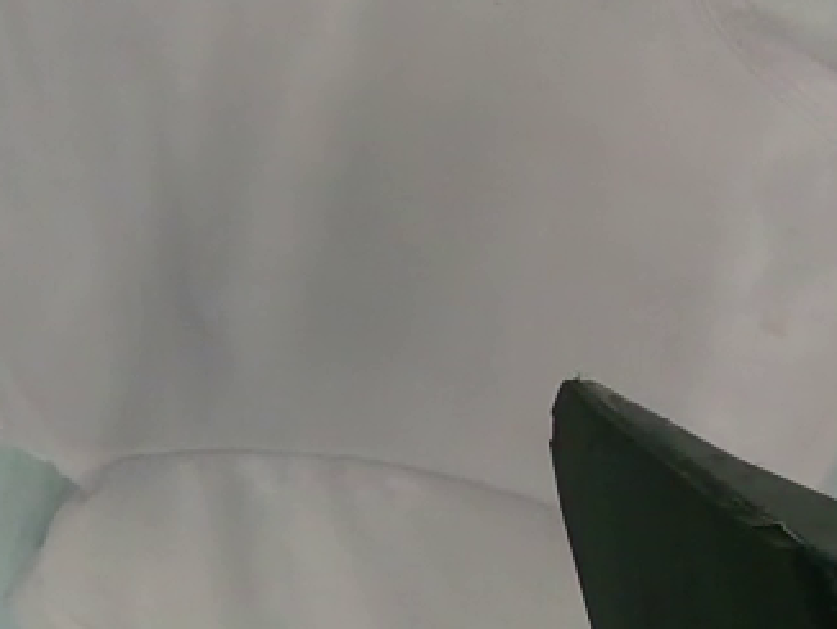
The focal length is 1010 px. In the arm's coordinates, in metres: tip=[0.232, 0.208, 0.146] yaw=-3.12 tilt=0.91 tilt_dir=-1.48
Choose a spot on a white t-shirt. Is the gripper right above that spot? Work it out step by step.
White t-shirt: at (278, 68)
Where the gripper would land: (310, 360)
Gap right in the image ≈ -0.007 m
Gap up in the image ≈ 0.080 m
Image right, in the arm's axes = (cos(yaw), sin(yaw)) = (cos(-3.12), sin(-3.12)) = (-1.000, -0.022)
Image up, in the arm's axes = (-sin(yaw), cos(yaw)) = (0.022, -1.000)
Move = gap right · image right + gap up · image up = -0.007 · (-1.000, -0.022) + 0.080 · (0.022, -1.000) = (0.009, -0.080) m
Target = tip + move = (0.232, 0.208) + (0.009, -0.080) = (0.241, 0.128) m
Distance to move = √(0.009² + (-0.080)²) = 0.081 m
Lined up (within 0.02 m)? 0.081 ≥ 0.02, so no
